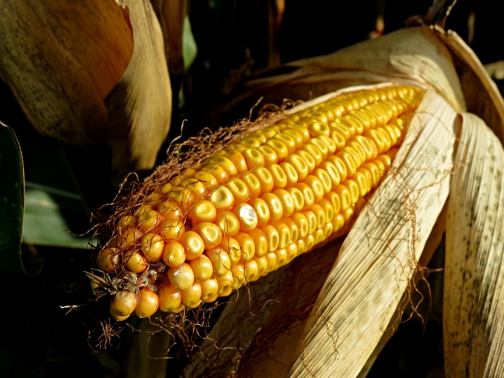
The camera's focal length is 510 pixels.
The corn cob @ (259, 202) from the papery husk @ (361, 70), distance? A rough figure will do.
0.13 m

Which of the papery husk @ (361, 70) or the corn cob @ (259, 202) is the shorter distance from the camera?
The corn cob

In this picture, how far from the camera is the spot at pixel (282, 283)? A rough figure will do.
0.25 m

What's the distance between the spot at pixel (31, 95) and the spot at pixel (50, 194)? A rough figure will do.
0.05 m

